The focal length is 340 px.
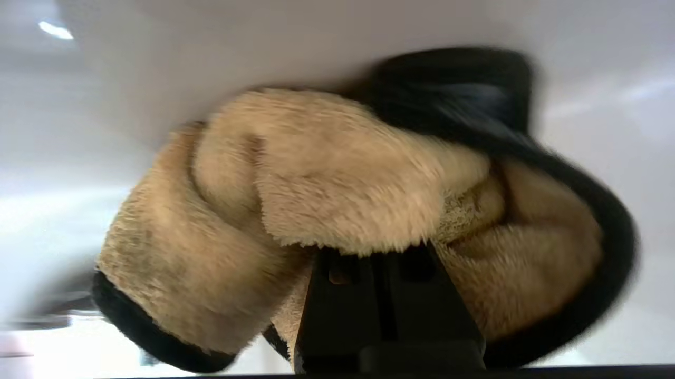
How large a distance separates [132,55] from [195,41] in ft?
0.066

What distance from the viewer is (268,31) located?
0.104m

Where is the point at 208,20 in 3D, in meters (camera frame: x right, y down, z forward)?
(-0.038, -0.050, 0.099)

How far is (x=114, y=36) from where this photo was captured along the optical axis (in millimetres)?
99

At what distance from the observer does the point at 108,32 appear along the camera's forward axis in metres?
0.098

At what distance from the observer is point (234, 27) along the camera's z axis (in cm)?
10.2

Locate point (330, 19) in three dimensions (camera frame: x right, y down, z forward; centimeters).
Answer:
(-0.3, -5.2, 10.3)

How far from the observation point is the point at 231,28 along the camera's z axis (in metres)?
0.102

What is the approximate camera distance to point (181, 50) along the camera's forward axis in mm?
106

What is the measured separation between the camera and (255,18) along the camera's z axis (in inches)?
3.96

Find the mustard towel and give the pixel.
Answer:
[337,210]

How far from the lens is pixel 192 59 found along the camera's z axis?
0.108 metres
